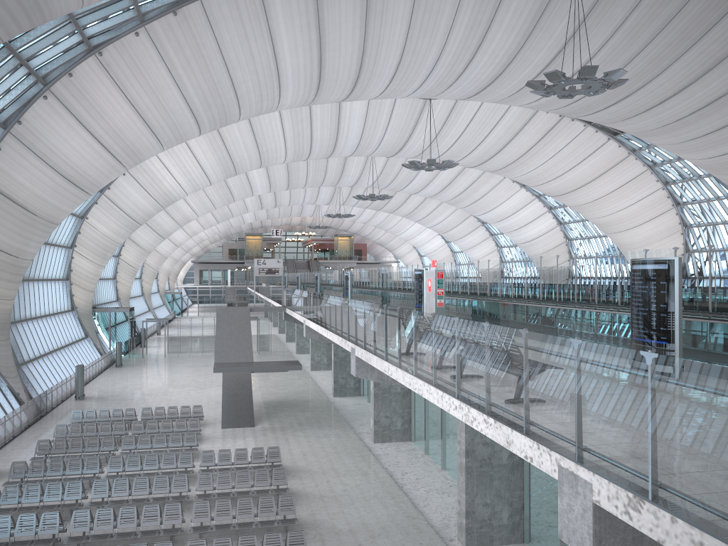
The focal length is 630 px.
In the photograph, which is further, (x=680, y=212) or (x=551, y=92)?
(x=680, y=212)

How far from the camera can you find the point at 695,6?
28.5 m

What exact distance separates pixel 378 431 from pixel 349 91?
17.7 meters

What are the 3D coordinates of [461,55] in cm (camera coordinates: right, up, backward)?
(473, 1058, -3070)

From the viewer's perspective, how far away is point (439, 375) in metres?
8.92

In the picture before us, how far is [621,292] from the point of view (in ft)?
49.2

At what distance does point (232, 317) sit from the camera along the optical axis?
103 feet

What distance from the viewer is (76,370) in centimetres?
3378

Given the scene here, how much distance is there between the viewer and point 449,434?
21.2 metres

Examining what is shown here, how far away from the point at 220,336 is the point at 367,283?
15.0 metres

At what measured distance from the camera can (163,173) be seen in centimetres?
4447

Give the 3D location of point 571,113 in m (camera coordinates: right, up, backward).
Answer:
(12.70, 9.74, -38.49)

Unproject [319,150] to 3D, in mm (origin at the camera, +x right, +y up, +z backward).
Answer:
(-3498, 9655, -49637)

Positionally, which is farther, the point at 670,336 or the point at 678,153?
the point at 678,153

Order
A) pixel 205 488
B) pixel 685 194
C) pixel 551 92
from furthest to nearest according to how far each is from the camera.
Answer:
pixel 685 194
pixel 551 92
pixel 205 488

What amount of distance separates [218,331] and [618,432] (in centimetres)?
2662

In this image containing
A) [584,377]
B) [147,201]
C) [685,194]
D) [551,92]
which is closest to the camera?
[584,377]

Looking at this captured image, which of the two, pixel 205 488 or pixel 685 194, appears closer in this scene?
pixel 205 488

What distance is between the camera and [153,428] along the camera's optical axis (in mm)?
25397

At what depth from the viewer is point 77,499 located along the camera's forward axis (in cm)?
1742

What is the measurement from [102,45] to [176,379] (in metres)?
22.8

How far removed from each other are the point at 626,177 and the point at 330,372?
28736 mm

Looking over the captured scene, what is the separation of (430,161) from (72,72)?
78.5ft
